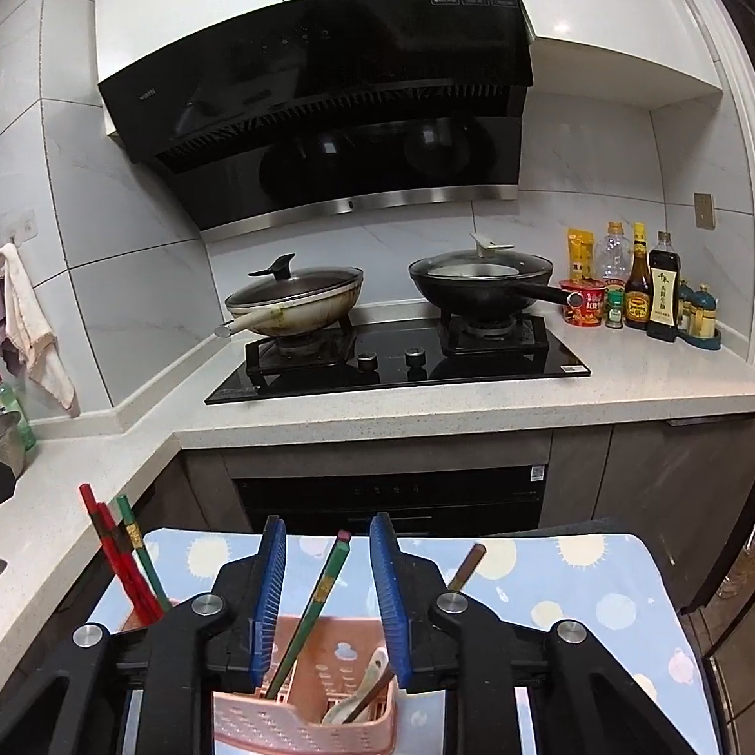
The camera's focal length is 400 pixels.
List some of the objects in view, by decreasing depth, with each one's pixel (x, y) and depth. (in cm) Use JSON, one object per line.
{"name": "black gas stove", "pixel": [343, 356], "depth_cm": 86.4}
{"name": "dark glass bottle", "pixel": [638, 287], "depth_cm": 73.2}
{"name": "black wok", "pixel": [490, 282], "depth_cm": 65.7}
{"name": "white spoon", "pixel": [338, 714], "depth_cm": 25.5}
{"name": "red chopstick", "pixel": [148, 611], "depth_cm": 25.2}
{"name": "green chopstick", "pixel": [135, 534], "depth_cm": 24.6}
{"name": "green chopstick", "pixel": [338, 554], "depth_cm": 20.1}
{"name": "brown chopstick", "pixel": [478, 550], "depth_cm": 18.7}

